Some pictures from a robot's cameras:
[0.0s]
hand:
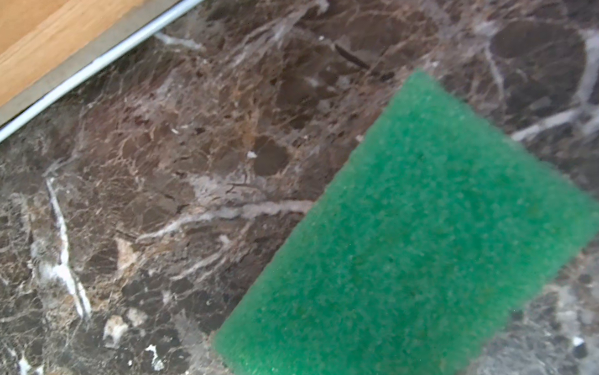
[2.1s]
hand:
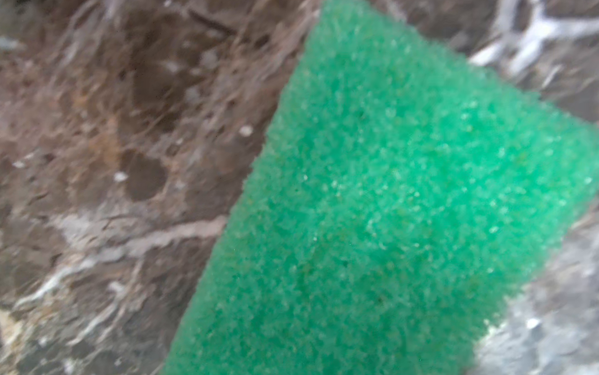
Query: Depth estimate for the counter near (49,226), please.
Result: 11.0 centimeters
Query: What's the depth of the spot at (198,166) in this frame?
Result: 10.0 centimeters
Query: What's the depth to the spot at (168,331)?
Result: 10.5 centimeters
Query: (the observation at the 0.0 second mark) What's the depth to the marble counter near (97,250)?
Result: 15.3 centimeters
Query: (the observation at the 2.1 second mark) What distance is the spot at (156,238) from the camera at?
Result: 10.3 centimeters
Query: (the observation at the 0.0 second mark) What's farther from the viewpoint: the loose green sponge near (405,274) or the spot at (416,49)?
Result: the spot at (416,49)
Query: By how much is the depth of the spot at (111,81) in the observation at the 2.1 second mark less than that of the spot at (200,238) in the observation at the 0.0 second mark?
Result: 3.6 centimeters
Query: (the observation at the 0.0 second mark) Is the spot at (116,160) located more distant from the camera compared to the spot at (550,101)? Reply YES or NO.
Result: YES
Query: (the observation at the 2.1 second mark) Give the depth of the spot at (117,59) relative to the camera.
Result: 10.2 centimeters
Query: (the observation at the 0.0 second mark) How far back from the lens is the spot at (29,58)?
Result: 15.1 centimeters
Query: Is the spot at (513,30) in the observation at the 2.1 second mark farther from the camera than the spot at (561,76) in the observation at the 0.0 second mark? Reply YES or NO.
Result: NO
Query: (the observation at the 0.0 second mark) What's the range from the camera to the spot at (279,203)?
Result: 13.1 centimeters
